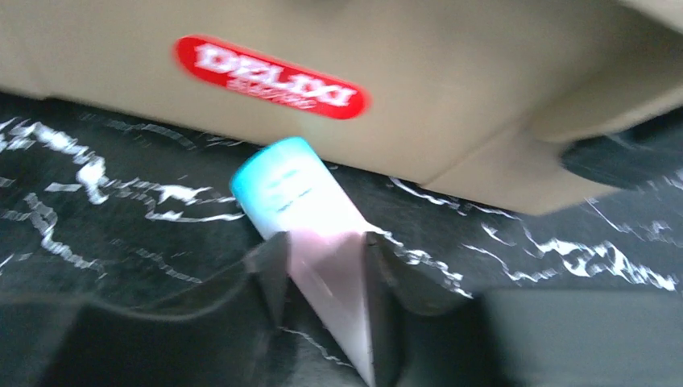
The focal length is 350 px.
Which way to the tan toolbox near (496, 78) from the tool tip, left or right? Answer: Right.
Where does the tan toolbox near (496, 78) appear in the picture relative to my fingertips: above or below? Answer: Above.
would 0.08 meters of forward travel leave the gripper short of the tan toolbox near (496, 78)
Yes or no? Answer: No.
